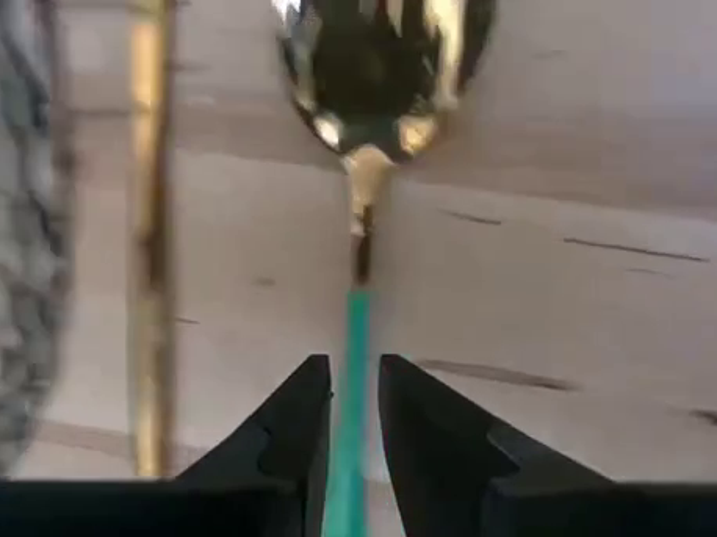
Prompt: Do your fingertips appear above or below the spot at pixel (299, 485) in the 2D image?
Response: above

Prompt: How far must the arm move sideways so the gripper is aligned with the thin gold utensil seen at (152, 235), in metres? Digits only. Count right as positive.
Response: -0.049

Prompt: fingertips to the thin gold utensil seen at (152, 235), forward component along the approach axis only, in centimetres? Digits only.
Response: 3.1

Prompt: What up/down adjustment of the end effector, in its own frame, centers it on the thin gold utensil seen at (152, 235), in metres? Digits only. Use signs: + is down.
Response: -0.022

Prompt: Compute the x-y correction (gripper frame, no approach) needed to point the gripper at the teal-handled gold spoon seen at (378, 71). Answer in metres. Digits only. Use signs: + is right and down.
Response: (0.006, -0.061)

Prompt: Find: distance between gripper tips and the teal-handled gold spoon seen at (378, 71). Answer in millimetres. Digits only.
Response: 65

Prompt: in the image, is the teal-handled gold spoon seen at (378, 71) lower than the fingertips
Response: no

